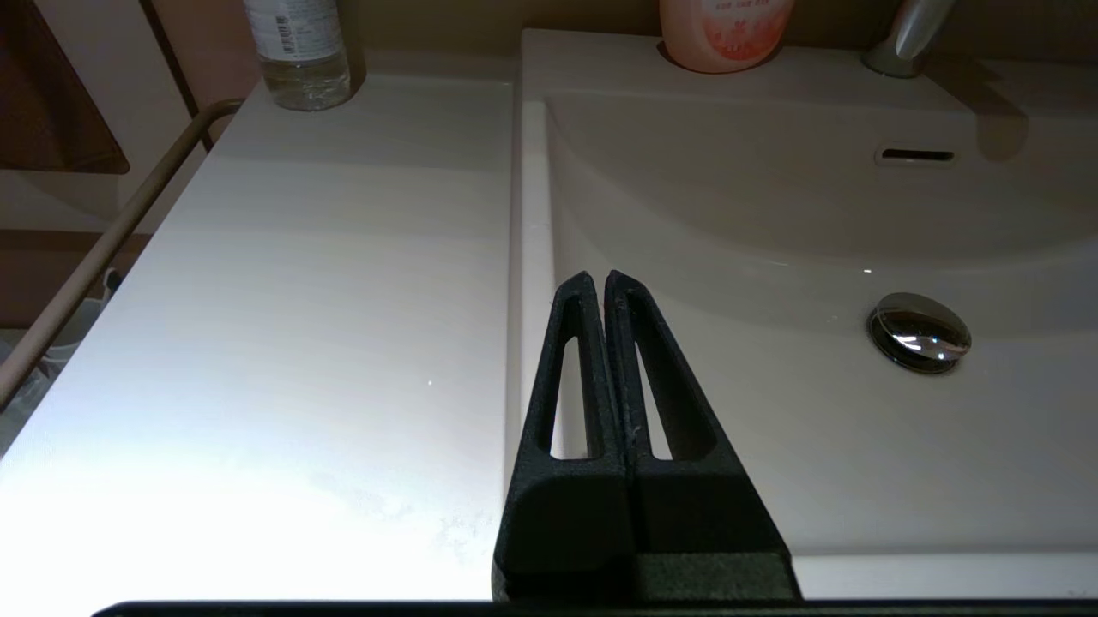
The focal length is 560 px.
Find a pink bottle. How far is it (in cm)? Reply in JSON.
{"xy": [722, 32], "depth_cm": 40.1}
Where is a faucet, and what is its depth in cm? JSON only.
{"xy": [894, 58], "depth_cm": 44.1}
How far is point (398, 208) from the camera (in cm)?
38.3
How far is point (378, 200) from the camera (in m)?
0.389
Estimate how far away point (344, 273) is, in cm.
34.0
